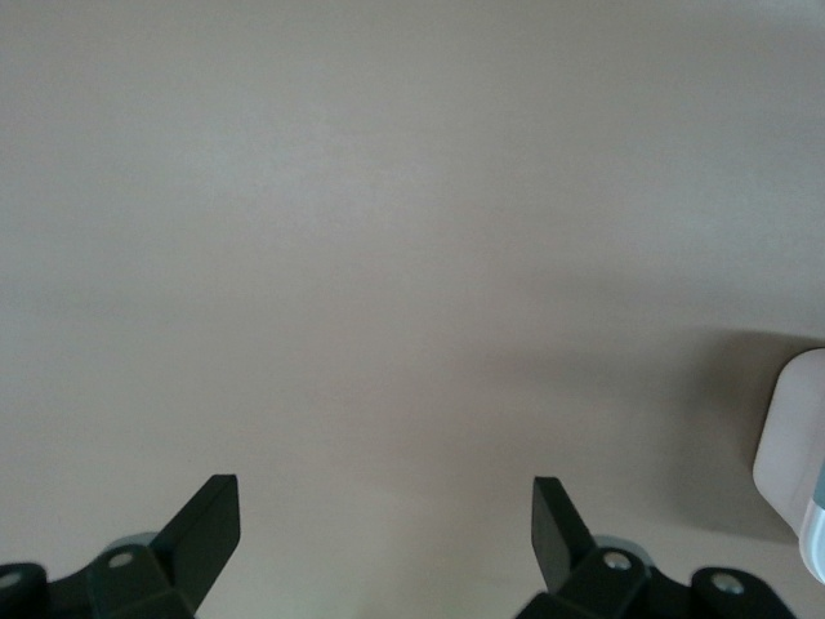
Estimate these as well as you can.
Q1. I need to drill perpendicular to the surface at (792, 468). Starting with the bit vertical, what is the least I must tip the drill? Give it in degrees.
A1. 80

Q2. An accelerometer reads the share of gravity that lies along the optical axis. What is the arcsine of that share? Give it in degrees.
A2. 79

